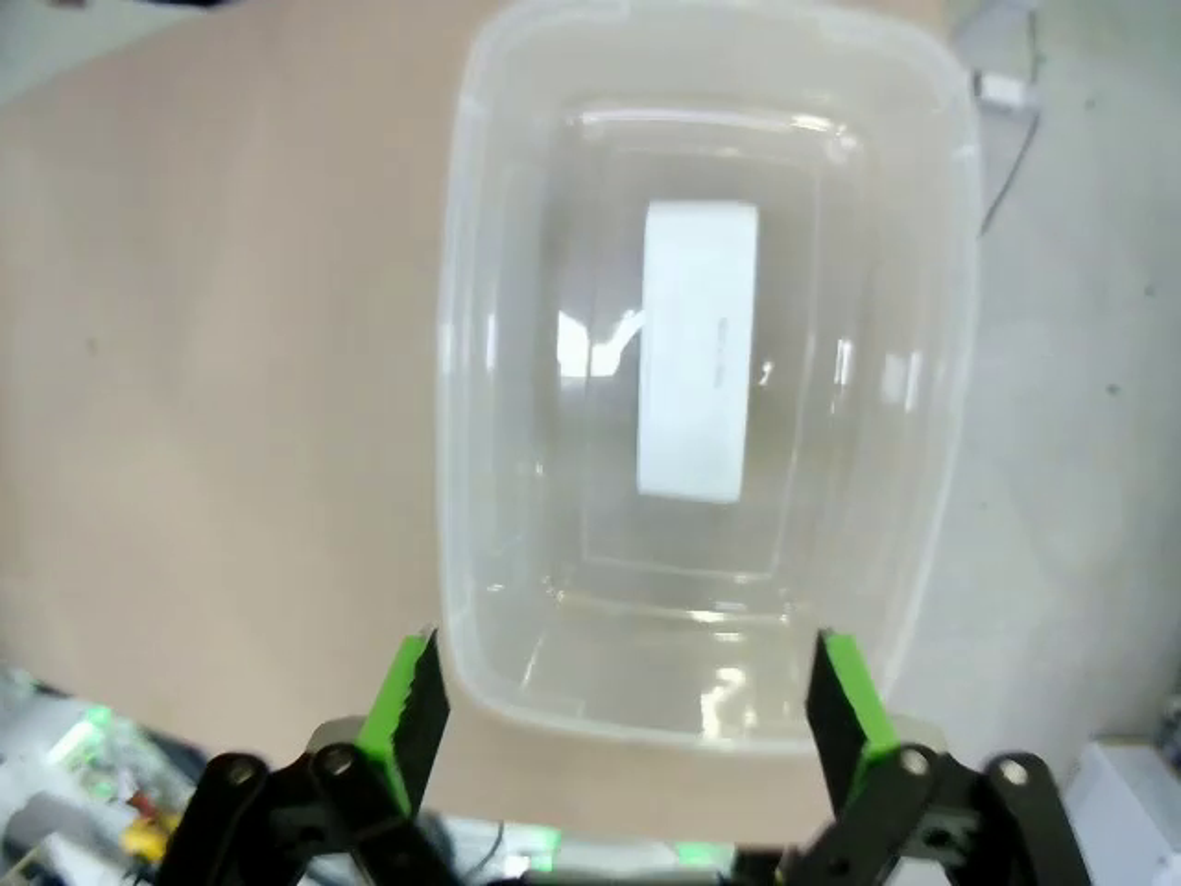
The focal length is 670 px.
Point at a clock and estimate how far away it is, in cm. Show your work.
Pixel: (700, 351)
Endpoints: (690, 500), (703, 201)
Size in the image = sqrt((703 - 690)^2 + (500 - 201)^2) = 299 px
Real size: about 13.2 cm
Depth = focal length * real size / size in the image = 670 * 13.2 / 299 = 29.6 cm
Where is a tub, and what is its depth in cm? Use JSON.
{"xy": [484, 462], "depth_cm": 30.3}
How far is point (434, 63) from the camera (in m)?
0.330
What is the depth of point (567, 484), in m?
0.381
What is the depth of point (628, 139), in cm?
32.8
